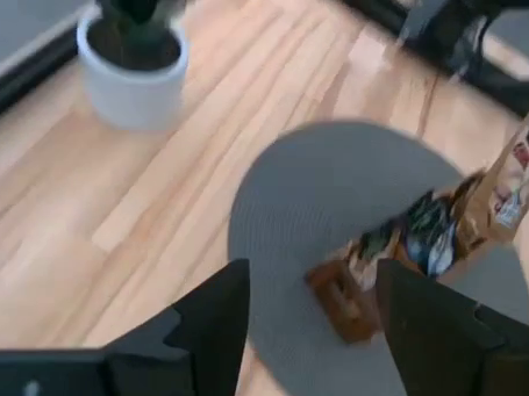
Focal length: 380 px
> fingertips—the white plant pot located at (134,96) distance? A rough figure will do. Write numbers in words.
Eleven inches
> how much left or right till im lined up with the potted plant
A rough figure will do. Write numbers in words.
Left five inches
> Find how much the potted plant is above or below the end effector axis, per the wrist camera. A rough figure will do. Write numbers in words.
Up three inches
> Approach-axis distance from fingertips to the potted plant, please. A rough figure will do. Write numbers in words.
Ten inches
